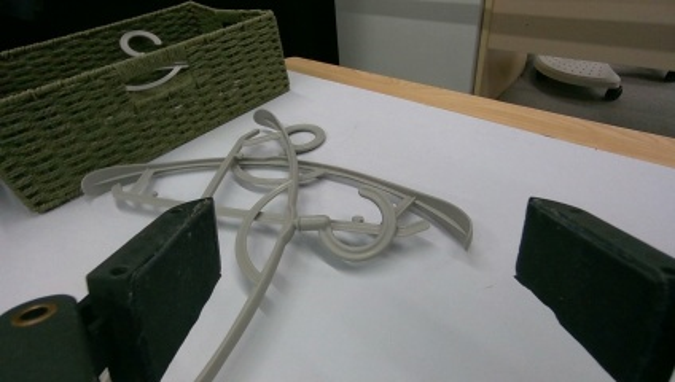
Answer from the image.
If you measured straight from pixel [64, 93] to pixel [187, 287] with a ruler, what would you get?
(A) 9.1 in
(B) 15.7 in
B
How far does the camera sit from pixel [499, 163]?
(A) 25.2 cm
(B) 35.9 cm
B
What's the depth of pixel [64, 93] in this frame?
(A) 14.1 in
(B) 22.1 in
A
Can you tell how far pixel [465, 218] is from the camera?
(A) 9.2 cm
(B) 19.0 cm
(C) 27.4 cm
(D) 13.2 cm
C
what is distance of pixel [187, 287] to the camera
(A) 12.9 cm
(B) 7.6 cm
B
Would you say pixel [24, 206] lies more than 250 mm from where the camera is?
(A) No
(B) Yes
B
